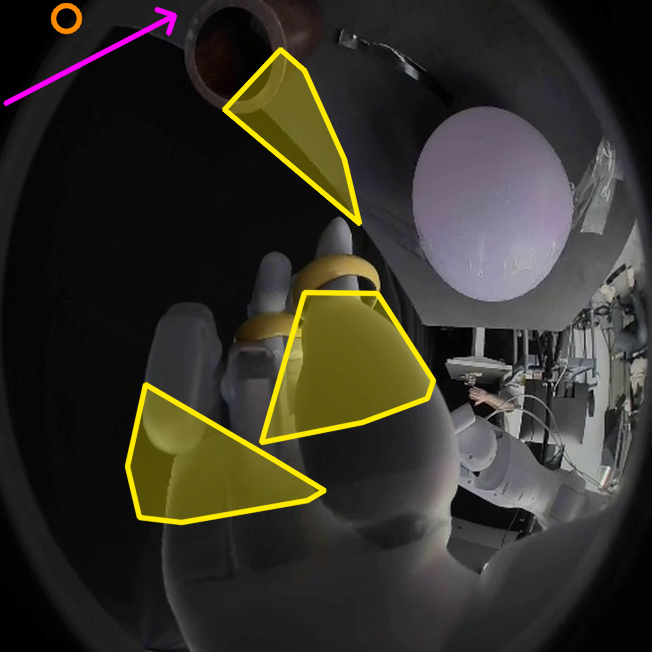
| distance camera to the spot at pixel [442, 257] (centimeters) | 14.4 |
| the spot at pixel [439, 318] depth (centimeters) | 59.7 |
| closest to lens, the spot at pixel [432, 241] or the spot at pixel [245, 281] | spot at pixel [432, 241] |
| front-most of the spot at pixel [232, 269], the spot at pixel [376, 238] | spot at pixel [376, 238] |
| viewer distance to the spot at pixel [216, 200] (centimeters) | 40.8 |
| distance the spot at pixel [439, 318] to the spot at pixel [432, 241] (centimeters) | 56.4 |
